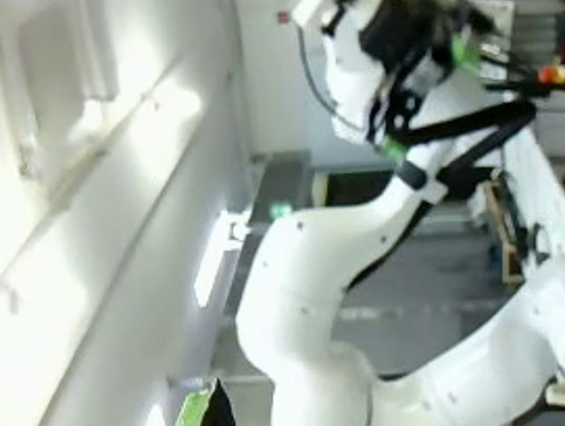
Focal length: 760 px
far object the spot at pixel (5, 408) vs the spot at pixel (478, 397): the spot at pixel (5, 408)
the spot at pixel (334, 19) depth from viewpoint: 2 ft
the spot at pixel (238, 78) depth (from camera): 21 ft
viewer distance to the spot at pixel (347, 385): 3 ft
the spot at pixel (197, 224) observed depth: 16 ft
depth of the spot at pixel (121, 44): 12 ft
